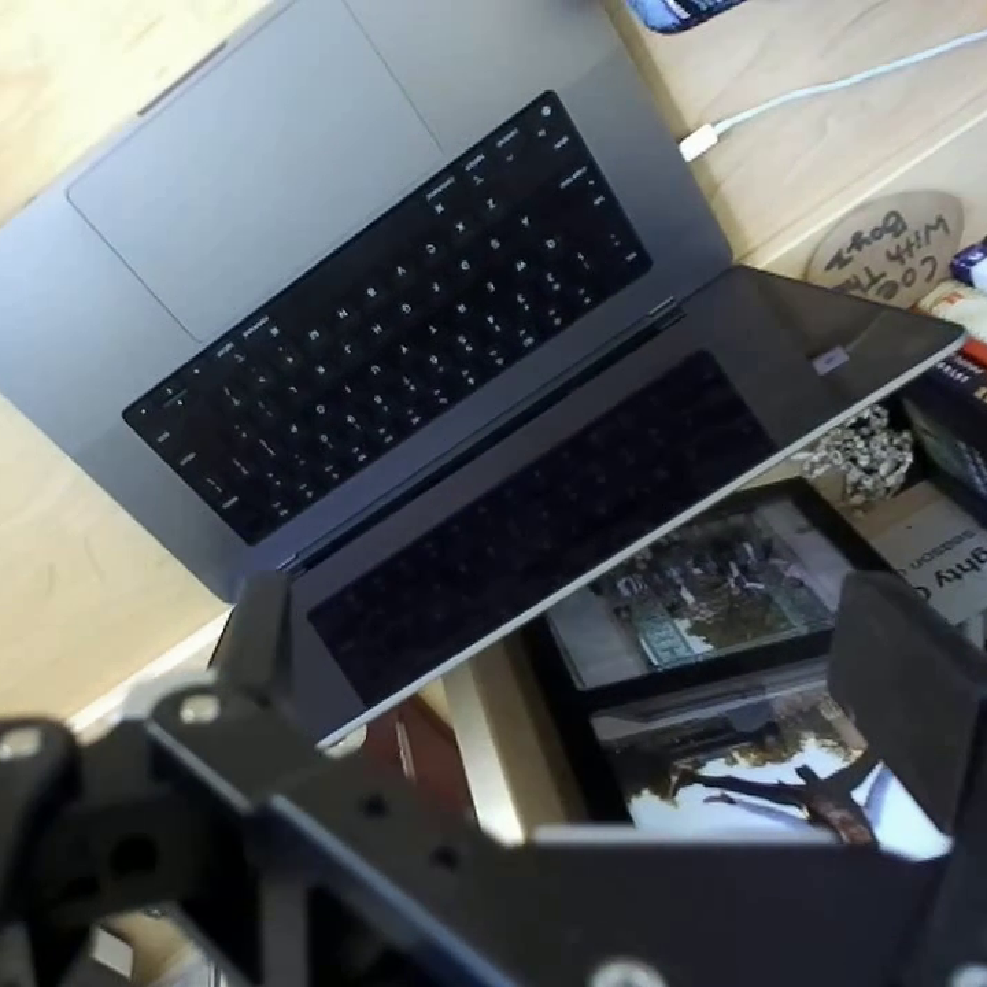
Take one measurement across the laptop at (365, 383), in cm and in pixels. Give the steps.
Actual size ≈ 35.4 cm
Opposite edges: (170, 550), (665, 127)
Apparent size = √((665 - 170)² + (550 - 127)²) = 651 px
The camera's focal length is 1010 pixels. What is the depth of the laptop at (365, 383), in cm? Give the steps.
Depth = focal length · actual size / apparent size = 1010 · 35.4 / 651 = 54.9 cm
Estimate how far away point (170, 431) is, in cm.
55.4
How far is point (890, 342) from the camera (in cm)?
34.9
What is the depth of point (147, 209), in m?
0.494
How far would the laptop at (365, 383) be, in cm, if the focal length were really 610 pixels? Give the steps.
Depth = focal length · actual size / apparent size = 610 · 35.4 / 651 = 33.2 cm
